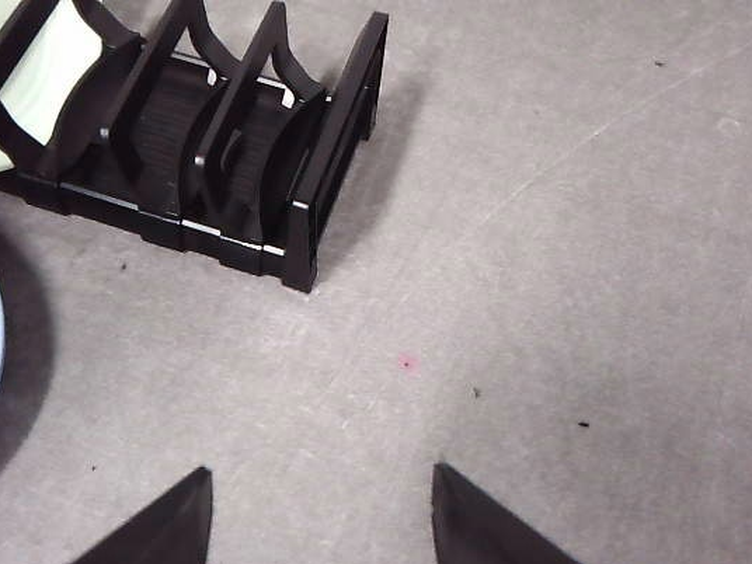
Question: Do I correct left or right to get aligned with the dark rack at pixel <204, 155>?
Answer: left

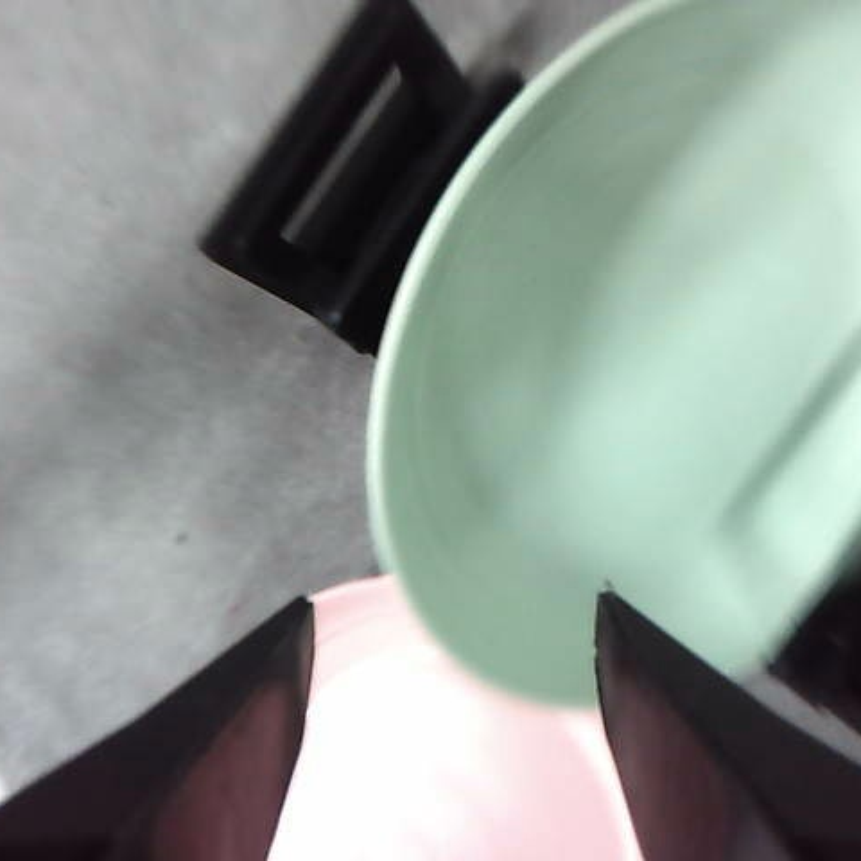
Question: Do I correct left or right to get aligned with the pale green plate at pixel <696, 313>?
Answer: right

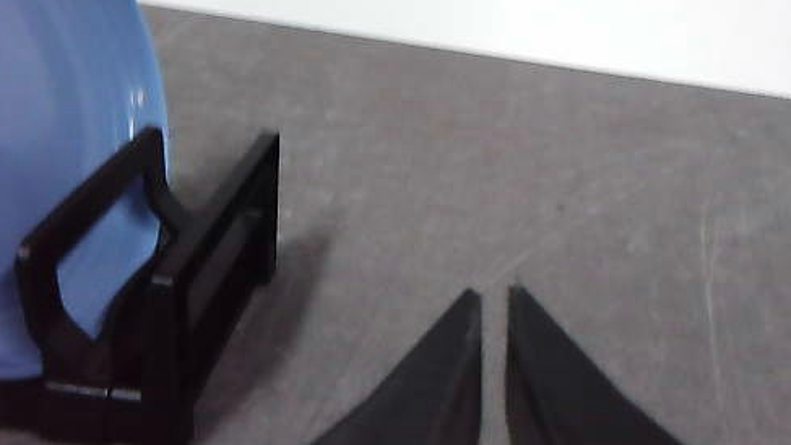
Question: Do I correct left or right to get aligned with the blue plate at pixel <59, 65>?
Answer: left

